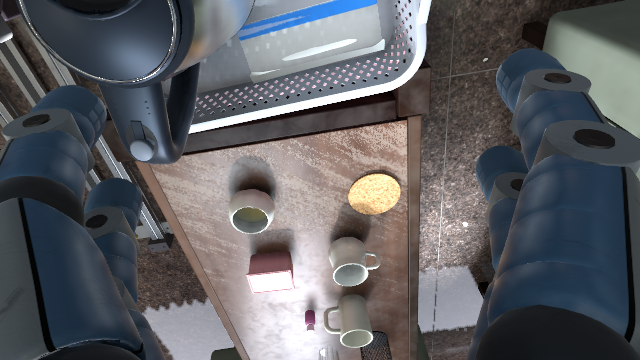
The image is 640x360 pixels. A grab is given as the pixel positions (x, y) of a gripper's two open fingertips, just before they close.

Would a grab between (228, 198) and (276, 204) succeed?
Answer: Yes

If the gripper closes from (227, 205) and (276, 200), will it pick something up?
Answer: Yes

